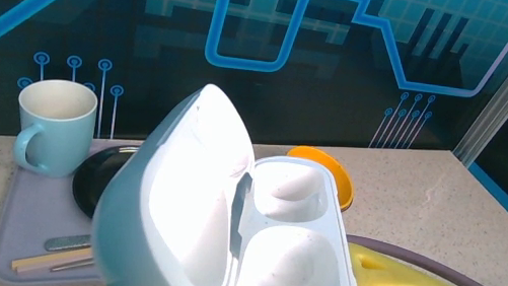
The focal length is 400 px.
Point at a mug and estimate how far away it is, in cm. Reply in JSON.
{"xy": [52, 144], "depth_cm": 45.8}
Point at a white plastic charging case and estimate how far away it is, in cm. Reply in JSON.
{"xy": [206, 231], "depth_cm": 6.6}
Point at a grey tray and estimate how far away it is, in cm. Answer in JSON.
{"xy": [41, 211], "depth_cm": 45.4}
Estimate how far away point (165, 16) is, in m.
0.515
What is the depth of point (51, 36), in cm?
48.1
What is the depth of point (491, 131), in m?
0.881
